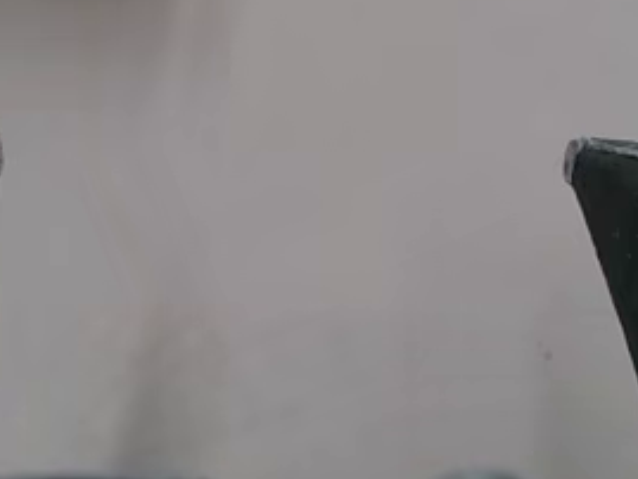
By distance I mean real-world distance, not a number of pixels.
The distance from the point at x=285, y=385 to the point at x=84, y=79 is 0.08 meters.
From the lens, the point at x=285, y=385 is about 0.18 meters away.
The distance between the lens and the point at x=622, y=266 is 0.10 meters.
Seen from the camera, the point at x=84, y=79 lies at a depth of 0.19 meters.
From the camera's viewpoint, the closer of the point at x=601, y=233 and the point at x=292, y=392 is the point at x=601, y=233.
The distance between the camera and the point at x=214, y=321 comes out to 0.18 meters.
